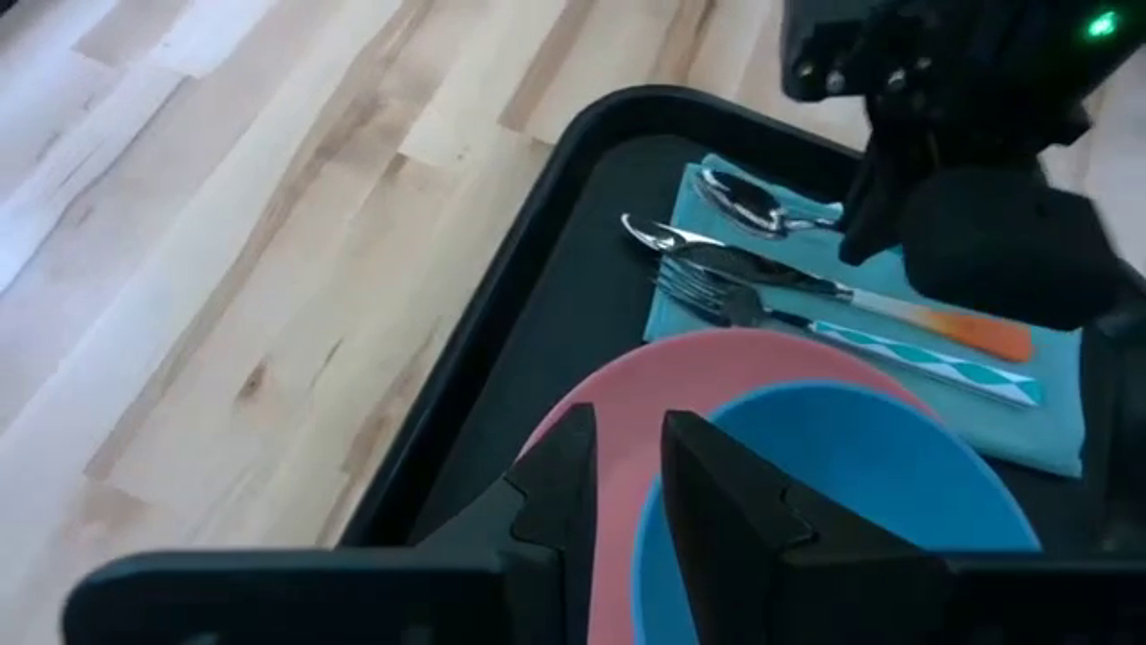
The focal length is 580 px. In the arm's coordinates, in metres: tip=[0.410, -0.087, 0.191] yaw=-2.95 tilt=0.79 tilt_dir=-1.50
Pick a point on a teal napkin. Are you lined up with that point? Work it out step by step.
Teal napkin: pixel (1057, 395)
Spot straight below the gripper: (554, 532)
Offset right in the image ~ 0.266 m
Offset up in the image ~ 0.068 m
Image right, in the arm's axes = (cos(yaw), sin(yaw)) = (cos(-2.95), sin(-2.95)) = (-0.982, -0.190)
Image up, in the arm's axes = (-sin(yaw), cos(yaw)) = (0.190, -0.982)
Move = offset right * image right + offset up * image up = 0.266 * (-0.982, -0.190) + 0.068 * (0.190, -0.982) = (-0.248, -0.117) m
Target = tip + move = (0.410, -0.087) + (-0.248, -0.117) = (0.162, -0.204) m
Length of the move = sqrt((-0.248)**2 + (-0.117)**2) = 0.274 m
Lined up (within 0.02 m)? 0.274 >= 0.02, so no
